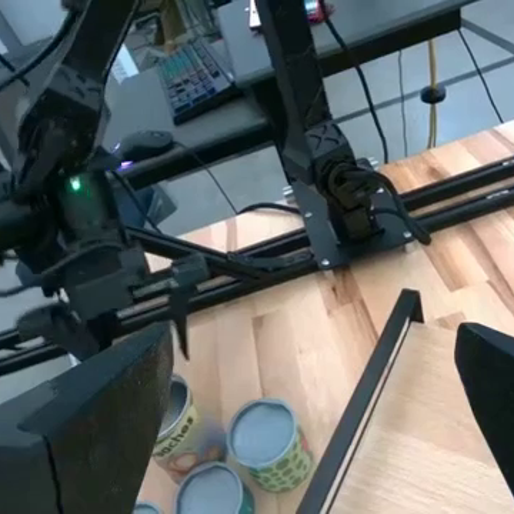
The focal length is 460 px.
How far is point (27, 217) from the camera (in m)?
0.399
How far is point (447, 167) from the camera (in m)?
0.674
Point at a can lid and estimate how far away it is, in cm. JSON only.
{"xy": [263, 426], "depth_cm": 41.4}
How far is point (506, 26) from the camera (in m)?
2.932
